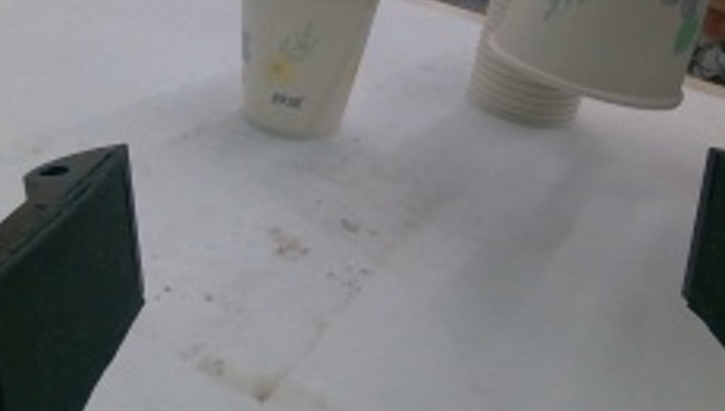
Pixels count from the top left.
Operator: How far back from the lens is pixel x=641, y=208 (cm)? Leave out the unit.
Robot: 34.7
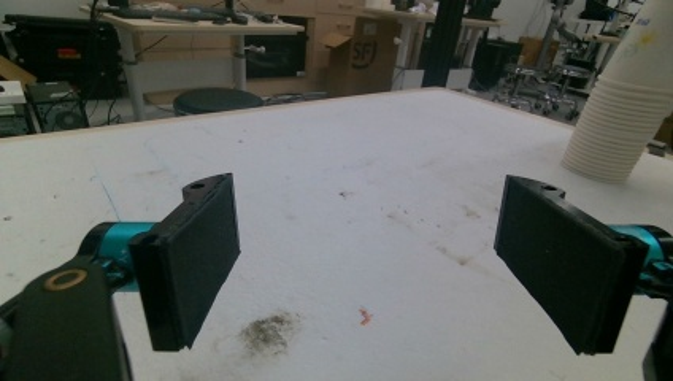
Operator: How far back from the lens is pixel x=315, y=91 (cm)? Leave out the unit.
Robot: 307.1
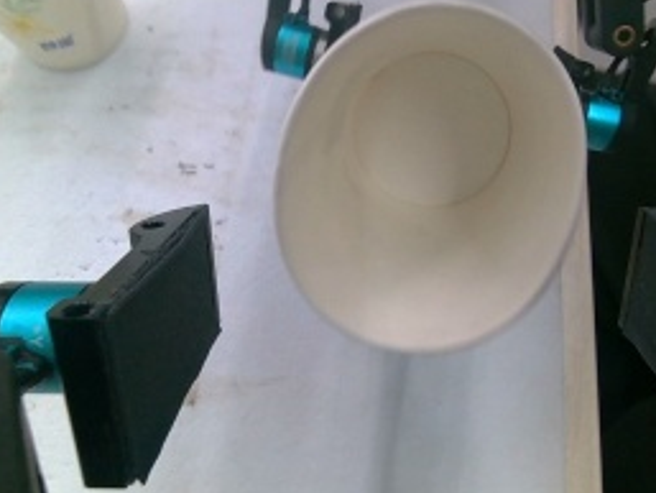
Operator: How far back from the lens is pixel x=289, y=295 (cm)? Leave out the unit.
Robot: 22.8
